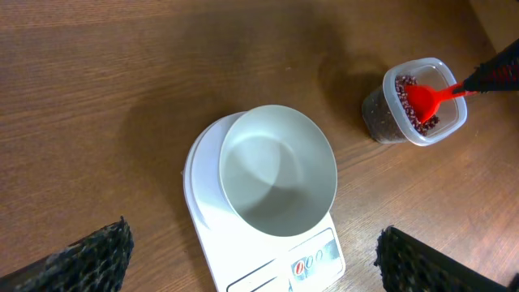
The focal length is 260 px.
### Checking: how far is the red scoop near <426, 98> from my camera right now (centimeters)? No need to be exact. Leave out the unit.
39

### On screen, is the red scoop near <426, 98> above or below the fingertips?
above

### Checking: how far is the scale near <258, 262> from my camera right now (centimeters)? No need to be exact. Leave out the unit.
27

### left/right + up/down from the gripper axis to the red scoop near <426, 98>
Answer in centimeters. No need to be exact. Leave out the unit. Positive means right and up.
25, -3

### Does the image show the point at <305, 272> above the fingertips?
no

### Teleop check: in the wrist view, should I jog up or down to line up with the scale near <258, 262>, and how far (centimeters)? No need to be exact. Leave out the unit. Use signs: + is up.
-15

